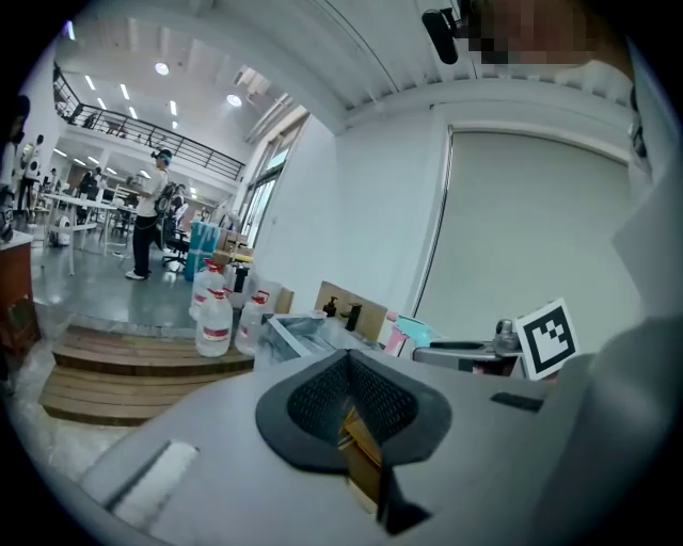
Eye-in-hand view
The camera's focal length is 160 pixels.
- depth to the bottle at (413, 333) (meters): 0.21
